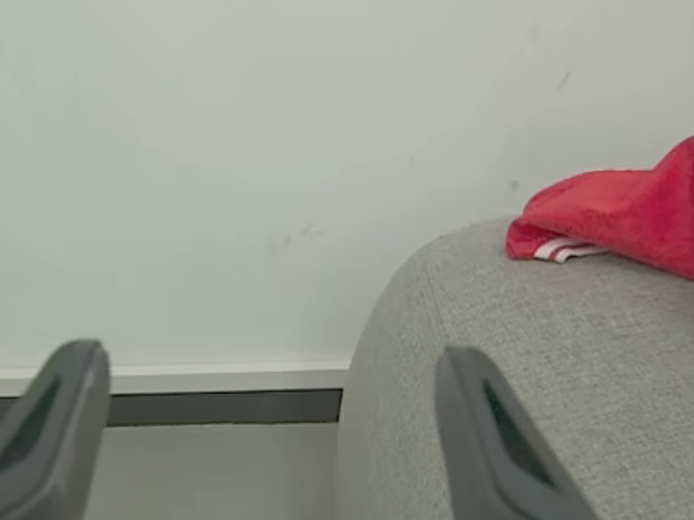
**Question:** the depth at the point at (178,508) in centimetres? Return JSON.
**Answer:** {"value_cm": 73.8}

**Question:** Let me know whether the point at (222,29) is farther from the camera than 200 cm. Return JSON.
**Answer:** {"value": false}

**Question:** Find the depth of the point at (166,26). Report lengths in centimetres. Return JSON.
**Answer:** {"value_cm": 65.6}

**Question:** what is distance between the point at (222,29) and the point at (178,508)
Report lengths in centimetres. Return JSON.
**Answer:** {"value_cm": 41.6}

